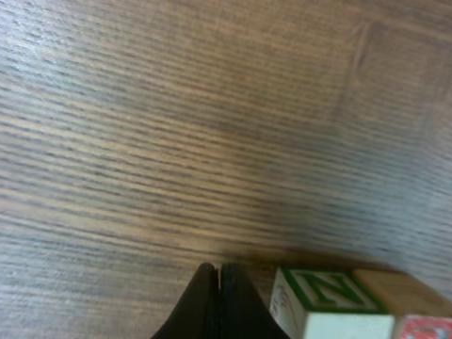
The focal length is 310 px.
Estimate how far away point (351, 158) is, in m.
0.12
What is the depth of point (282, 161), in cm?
11.2
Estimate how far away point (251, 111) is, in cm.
10.8
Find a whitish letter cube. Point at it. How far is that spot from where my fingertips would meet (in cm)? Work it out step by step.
Where the fingertips would meet: at (220, 278), depth ≈ 9.5 cm
Whitish letter cube: at (323, 306), depth ≈ 9.5 cm
Ahead = object depth - fingertip depth = 9.5 - 9.5 = 0.0 cm
Right of the fingertips ≈ 3.2 cm
Down from the fingertips ≈ 0.9 cm
Total distance = √(ahead² + right² + down²) = √(0.0² + 3.2² + 0.9²) = 3.3 cm
